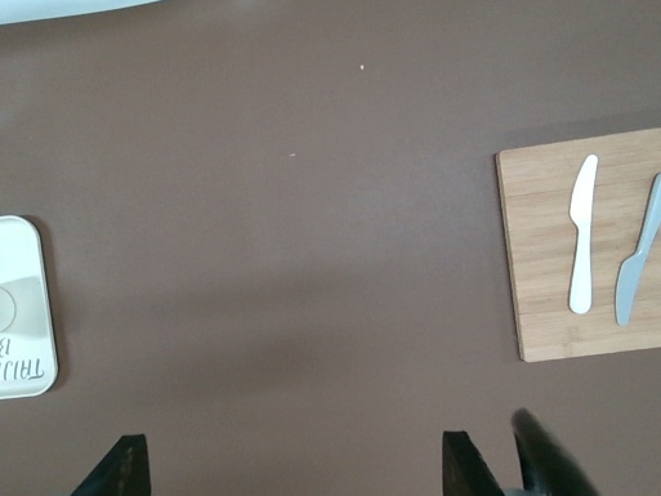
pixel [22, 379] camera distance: 23.7 inches
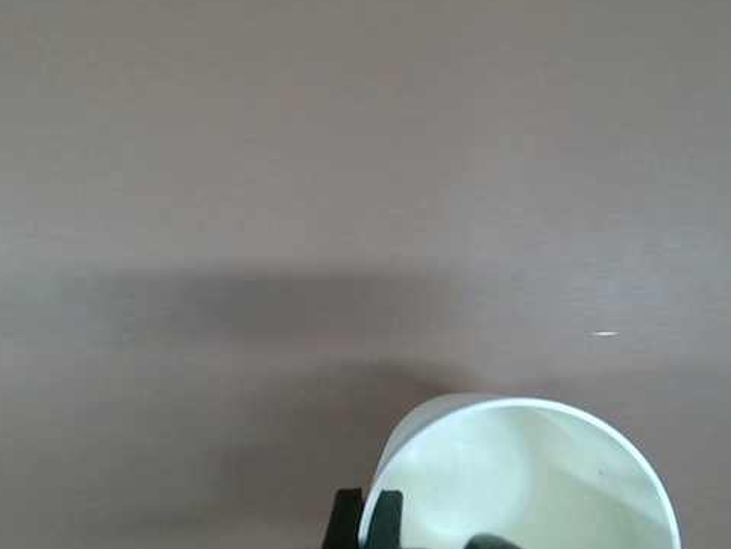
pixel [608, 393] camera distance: 8.9 inches
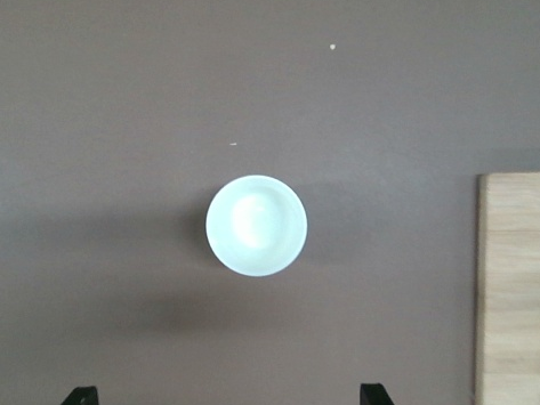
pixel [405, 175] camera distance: 16.2 inches
